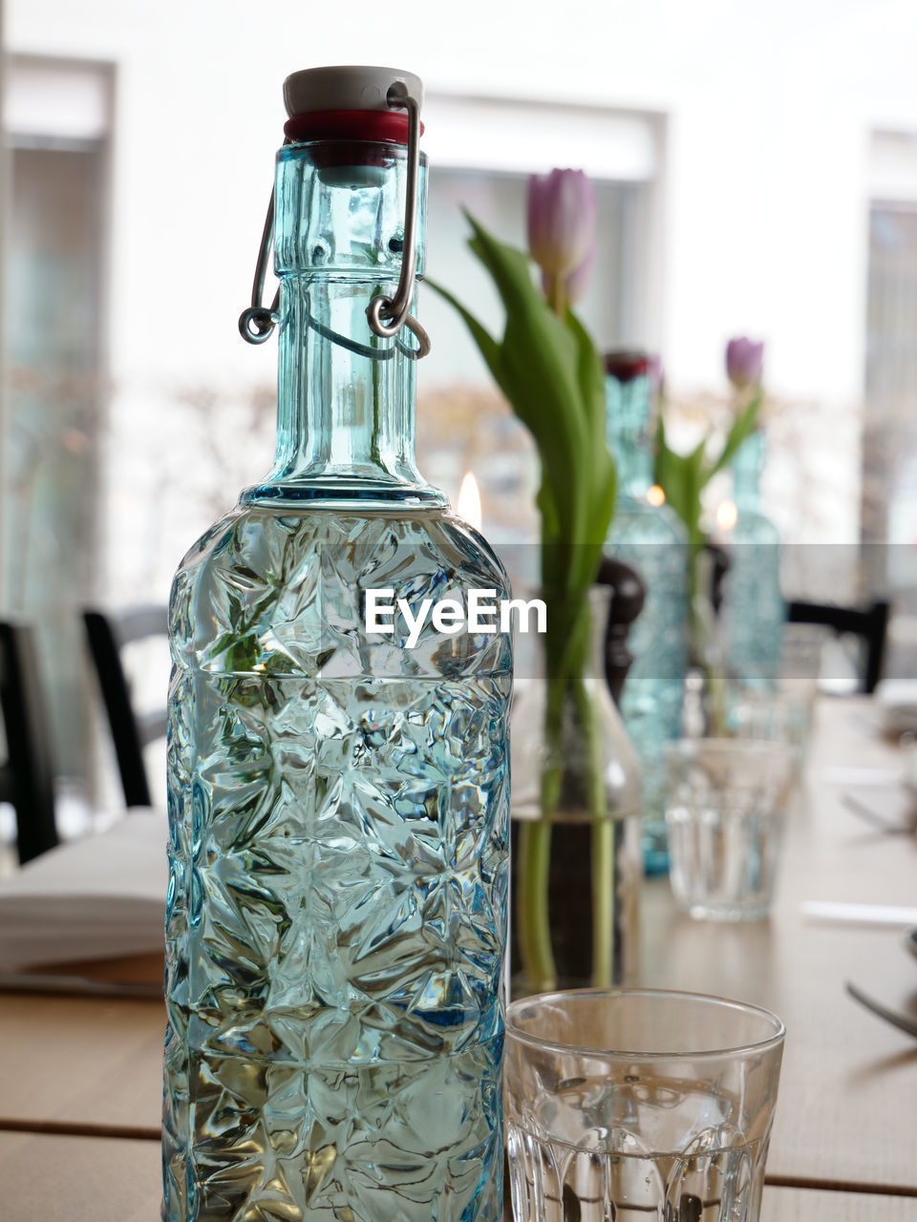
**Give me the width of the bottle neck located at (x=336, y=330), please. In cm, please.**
3.2

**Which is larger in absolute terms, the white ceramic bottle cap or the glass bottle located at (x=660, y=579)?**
glass bottle

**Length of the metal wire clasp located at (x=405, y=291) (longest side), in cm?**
6.5

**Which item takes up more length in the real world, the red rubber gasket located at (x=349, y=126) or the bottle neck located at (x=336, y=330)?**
bottle neck

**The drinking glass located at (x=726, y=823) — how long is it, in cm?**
8.5

